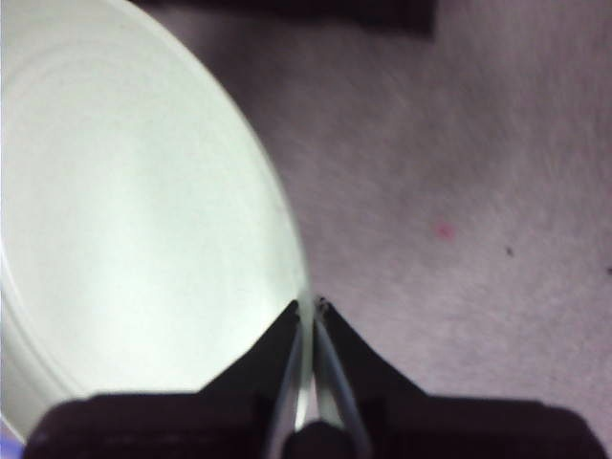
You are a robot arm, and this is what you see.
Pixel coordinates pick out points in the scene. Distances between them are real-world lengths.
<question>Judging from the image, how far is point 409,331 from point 131,16? Round it. Don't use digits.</question>
<answer>Twenty-two centimetres</answer>
<question>Estimate how far point 162,267 lies from point 91,43 in the physical scene. Round it. Don't use digits.</question>
<answer>Eight centimetres</answer>
<question>Let me know the depth of point 261,198. Round it. Don't use digits.</question>
<answer>Fourteen centimetres</answer>
<question>Judge whether point 409,331 lies more than 56 centimetres away from the camera. Yes or no?</question>
<answer>No</answer>
<question>How far is point 327,180 away from point 261,198? Round it. Don't use digits.</question>
<answer>Fourteen centimetres</answer>
<question>Compute the depth of point 541,54 in camera coordinates. Round it. Don't use digits.</question>
<answer>Twenty-four centimetres</answer>
<question>Tell me how far into the scene point 131,16 sits, measured from the camera. Round it. Don't use digits.</question>
<answer>Fourteen centimetres</answer>
